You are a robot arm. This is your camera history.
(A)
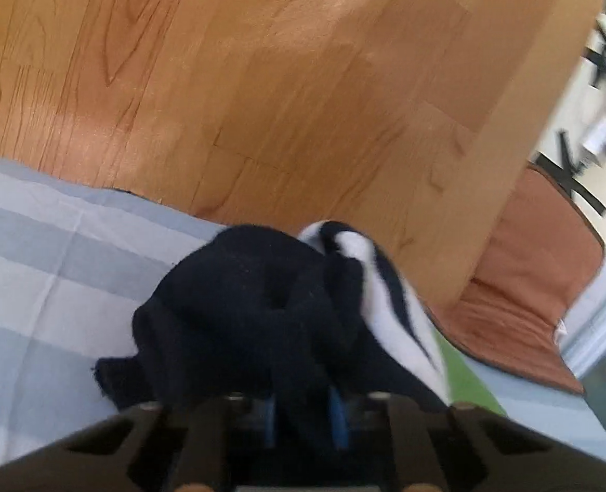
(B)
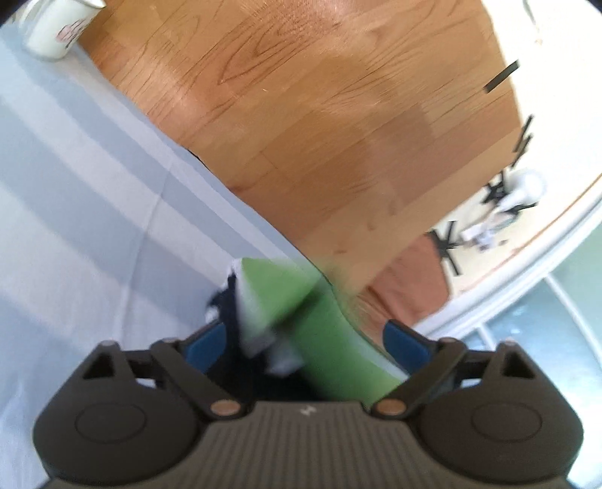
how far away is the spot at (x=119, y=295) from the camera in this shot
14.8 cm
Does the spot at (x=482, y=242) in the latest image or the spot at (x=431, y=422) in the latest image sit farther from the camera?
the spot at (x=482, y=242) in the latest image
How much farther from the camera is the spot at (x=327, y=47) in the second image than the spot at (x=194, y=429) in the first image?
23.9 cm
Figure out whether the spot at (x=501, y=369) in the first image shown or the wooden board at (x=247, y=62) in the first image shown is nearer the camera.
the wooden board at (x=247, y=62) in the first image shown
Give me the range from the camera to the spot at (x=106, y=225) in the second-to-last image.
31.2 cm
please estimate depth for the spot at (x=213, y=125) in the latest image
36.8 cm
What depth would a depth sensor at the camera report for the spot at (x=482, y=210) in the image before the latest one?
46.9 cm
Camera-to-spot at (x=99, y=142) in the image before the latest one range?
36.1 cm
